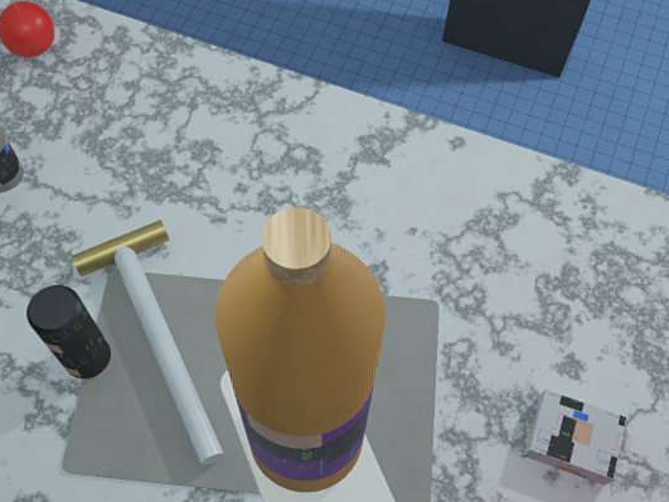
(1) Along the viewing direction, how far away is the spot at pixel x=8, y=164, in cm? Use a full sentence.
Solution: The camera is separated from the spot at pixel x=8, y=164 by 97.3 cm.
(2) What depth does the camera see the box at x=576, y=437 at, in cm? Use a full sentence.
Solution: Looking through the camera, the box at x=576, y=437 is about 84.1 cm away.
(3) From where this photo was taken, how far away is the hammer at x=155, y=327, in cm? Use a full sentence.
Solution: Seen from the camera, the hammer at x=155, y=327 lies at a depth of 89.0 cm.
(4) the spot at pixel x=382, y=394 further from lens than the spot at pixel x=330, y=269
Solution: Yep.
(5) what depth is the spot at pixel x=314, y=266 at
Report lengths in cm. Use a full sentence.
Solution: Looking through the camera, the spot at pixel x=314, y=266 is about 34.7 cm away.
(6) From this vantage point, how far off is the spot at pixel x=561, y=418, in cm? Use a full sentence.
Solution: The spot at pixel x=561, y=418 has a depth from the camera of 85.1 cm.
